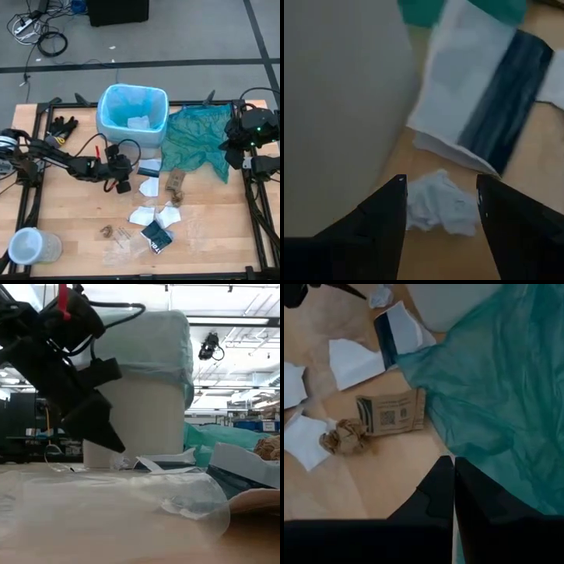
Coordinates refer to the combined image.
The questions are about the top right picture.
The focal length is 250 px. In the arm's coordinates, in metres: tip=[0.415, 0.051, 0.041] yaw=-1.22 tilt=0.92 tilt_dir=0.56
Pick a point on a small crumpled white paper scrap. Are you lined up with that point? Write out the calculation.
Small crumpled white paper scrap: pixel (440, 210)
Spot straight below the gripper: (450, 197)
Gap right in the image ~ -0.005 m
Gap up in the image ~ -0.006 m
Image right, in the arm's axes = (cos(yaw), sin(yaw)) = (cos(-1.22), sin(-1.22)) = (0.344, -0.939)
Image up, in the arm's axes = (-sin(yaw), cos(yaw)) = (0.939, 0.344)
Move = gap right * image right + gap up * image up = -0.005 * (0.344, -0.939) + (-0.006) * (0.939, 0.344) = (-0.007, 0.003) m
Goal = tip + move = (0.415, 0.051) + (-0.007, 0.003) = (0.408, 0.054) m
Length of the move = sqrt((-0.007)**2 + 0.003**2) = 0.008 m
Lined up (within 0.02 m)? 0.008 < 0.02, so yes
